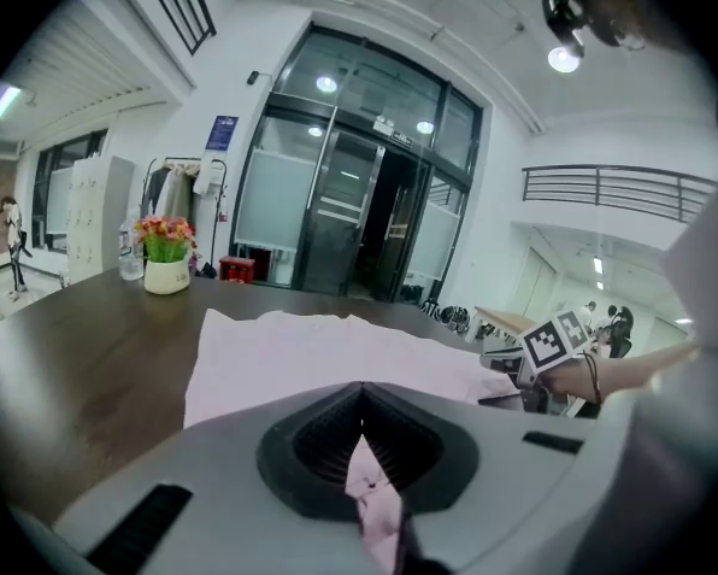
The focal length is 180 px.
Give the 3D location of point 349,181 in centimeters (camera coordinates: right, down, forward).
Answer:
(-12.3, -147.0, 232.7)

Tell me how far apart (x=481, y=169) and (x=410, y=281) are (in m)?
2.455

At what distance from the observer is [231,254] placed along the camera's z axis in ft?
7.175

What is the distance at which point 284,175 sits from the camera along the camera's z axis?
6.881ft

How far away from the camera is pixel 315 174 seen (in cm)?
211.2

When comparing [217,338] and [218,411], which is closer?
[218,411]

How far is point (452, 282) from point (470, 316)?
788 millimetres

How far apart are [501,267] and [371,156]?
10.895 feet

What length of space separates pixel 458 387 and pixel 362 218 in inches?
98.58

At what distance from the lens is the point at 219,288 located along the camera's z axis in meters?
0.449

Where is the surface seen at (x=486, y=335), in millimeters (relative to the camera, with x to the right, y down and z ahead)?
(2266, 851, 2818)

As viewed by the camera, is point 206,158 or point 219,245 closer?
point 206,158

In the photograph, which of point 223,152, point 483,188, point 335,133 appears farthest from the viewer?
point 483,188

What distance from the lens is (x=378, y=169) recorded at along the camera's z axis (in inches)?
92.84

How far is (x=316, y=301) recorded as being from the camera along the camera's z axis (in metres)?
0.557

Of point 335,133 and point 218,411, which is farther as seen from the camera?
point 335,133

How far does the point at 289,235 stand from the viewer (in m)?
2.351

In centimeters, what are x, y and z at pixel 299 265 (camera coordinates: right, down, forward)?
(-81.2, -29.8, 241.1)

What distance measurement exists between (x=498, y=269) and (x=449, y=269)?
1.237m

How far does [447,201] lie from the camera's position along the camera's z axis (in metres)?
2.932

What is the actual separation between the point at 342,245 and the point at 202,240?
180.3 centimetres

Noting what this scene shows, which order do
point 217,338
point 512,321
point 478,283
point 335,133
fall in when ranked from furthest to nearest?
point 478,283, point 335,133, point 512,321, point 217,338

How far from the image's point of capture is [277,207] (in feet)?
7.225
